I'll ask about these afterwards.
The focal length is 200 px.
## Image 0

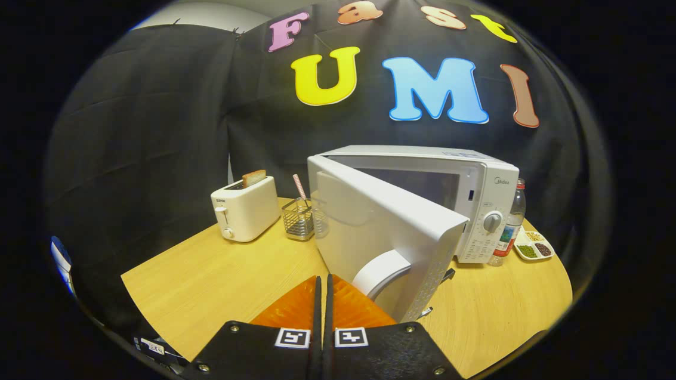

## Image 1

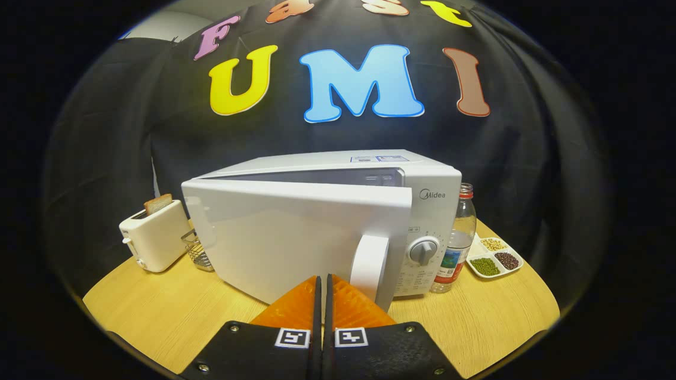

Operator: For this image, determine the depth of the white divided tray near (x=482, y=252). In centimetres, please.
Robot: about 34.3 cm
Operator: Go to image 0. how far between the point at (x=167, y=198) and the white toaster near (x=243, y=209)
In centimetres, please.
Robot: about 52.1 cm
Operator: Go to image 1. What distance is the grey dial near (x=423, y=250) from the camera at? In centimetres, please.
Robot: about 21.8 cm
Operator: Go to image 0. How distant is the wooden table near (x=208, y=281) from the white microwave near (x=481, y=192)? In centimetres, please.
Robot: about 57.2 cm
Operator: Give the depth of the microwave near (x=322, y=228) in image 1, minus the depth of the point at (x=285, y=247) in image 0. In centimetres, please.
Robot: -32.0 cm
